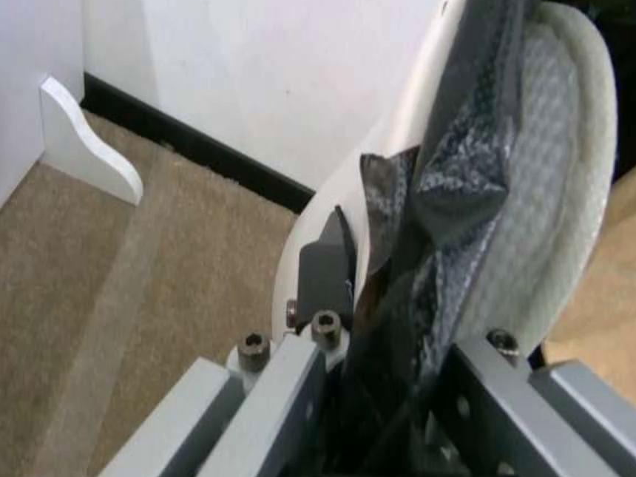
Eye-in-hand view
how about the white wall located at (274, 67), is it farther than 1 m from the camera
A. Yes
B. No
B
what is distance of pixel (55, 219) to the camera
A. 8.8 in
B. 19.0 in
B
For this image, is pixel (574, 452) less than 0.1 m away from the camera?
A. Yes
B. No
A
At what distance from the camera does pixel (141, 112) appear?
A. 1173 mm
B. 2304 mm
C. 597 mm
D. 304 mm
C
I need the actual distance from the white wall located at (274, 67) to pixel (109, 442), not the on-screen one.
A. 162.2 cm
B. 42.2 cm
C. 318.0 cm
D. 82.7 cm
B
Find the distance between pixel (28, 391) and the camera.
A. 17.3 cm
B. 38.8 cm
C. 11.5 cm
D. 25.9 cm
B
